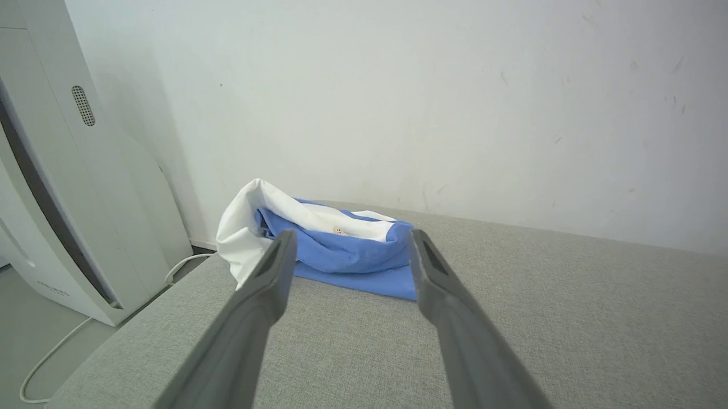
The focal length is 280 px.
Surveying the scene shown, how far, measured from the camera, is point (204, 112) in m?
0.759

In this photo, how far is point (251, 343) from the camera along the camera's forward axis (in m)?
0.068

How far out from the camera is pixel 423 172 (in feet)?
2.096

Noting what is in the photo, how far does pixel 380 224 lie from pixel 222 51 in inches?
23.65

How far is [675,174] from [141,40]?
4.042ft

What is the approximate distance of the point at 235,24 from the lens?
2.048 feet

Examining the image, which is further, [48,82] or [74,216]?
[74,216]

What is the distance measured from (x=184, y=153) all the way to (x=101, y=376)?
0.734m

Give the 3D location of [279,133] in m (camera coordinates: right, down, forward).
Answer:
(-0.207, -0.164, 0.714)

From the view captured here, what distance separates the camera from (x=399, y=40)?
53.5 centimetres

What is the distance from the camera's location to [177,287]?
0.358 m

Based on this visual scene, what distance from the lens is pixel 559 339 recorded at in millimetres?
245

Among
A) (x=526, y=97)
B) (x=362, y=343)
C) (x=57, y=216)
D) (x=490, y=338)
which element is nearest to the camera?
(x=490, y=338)

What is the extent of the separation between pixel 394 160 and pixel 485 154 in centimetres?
19.1

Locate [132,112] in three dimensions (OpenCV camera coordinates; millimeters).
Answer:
(-704, -265, 847)

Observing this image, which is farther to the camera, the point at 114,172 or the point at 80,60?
the point at 114,172

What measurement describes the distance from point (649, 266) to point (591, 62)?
334mm

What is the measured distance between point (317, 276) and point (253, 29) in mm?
579

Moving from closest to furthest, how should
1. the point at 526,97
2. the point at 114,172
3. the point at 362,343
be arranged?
the point at 362,343 < the point at 526,97 < the point at 114,172

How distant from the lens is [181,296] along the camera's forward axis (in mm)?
336

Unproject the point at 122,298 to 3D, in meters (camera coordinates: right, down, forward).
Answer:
(-0.642, 0.271, 0.739)

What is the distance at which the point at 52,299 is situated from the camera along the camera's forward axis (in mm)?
787

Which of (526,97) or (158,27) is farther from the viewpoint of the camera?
(158,27)
